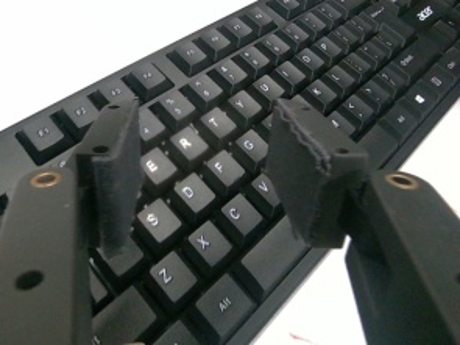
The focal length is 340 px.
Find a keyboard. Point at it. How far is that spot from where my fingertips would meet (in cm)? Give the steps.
Where the fingertips would meet: pixel (197, 143), depth ~ 10.8 cm
Keyboard: pixel (371, 44), depth ~ 20.8 cm
Ahead = object depth - fingertip depth = 20.8 - 10.8 = 10.0 cm
Right of the fingertips ~ 11.3 cm
Down from the fingertips ~ -6.6 cm
Straight-line distance = sqrt(ahead**2 + right**2 + down**2) = sqrt(10.0**2 + 11.3**2 + (-6.6)**2) = 16.5 cm
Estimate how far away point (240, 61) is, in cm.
18.4
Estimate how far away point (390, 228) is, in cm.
6.4
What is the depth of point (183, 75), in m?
0.17
